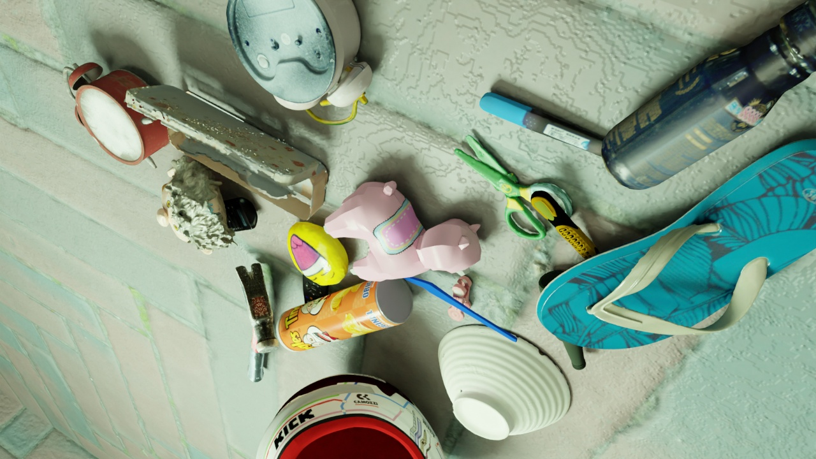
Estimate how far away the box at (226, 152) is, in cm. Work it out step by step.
Edge pixels: (129, 89), (324, 201)
Actual size across the line of sight ~ 25.4 cm
Size in the image = sqrt((324 - 129)**2 + (201 - 89)**2) = 225 px
Focal length ~ 580 px
Distance from the camera = focal length * actual size / size in the image = 580 * 25.4 / 225 = 65.5 cm
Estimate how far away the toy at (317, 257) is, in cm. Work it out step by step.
Edge pixels: (318, 225), (318, 285)
Actual size across the line of sight ~ 7.6 cm
Size in the image = 285 - 225 = 60 px
Distance from the camera = focal length * actual size / size in the image = 580 * 7.6 / 60 = 73.5 cm
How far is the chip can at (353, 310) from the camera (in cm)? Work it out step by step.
Edge pixels: (277, 331), (412, 295)
Actual size across the line of sight ~ 18.4 cm
Size in the image = sqrt((412 - 277)**2 + (331 - 295)**2) = 140 px
Distance from the camera = focal length * actual size / size in the image = 580 * 18.4 / 140 = 76.2 cm
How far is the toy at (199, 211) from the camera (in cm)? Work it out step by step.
Edge pixels: (199, 162), (199, 249)
Actual size across the line of sight ~ 11.5 cm
Size in the image = 249 - 162 = 87 px
Distance from the camera = focal length * actual size / size in the image = 580 * 11.5 / 87 = 76.7 cm
